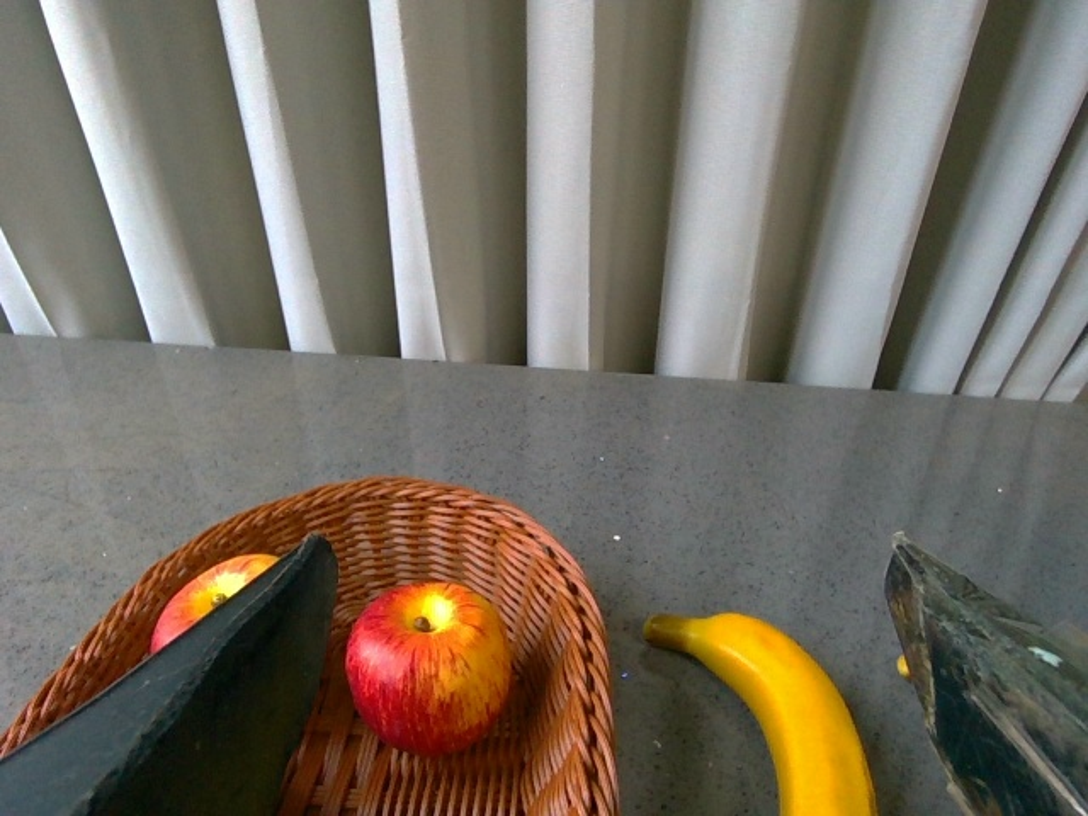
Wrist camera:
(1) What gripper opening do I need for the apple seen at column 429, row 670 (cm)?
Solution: The apple seen at column 429, row 670: about 7.2 centimetres.
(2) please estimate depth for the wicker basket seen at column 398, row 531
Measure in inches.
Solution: I'd say 15.9 inches.
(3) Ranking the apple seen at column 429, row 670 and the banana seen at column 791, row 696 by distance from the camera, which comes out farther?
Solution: Farther: the banana
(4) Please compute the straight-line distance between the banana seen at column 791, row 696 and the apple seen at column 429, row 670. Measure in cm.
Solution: Around 17.6 centimetres, point to point.
